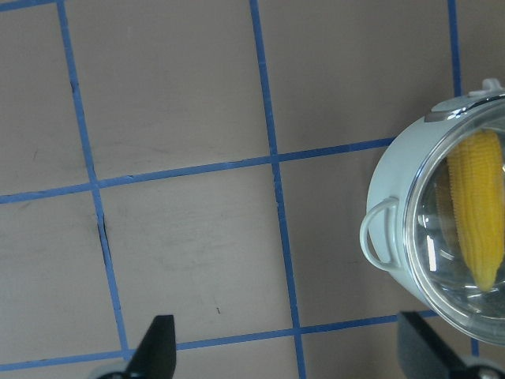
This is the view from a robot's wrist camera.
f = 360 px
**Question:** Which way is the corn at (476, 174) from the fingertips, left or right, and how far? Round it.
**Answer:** Right by 22 centimetres.

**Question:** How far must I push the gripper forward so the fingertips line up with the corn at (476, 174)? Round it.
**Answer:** Approx. 22 centimetres.

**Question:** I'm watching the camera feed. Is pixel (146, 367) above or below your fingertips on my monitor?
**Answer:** Below.

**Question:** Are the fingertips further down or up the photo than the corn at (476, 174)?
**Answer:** Down.

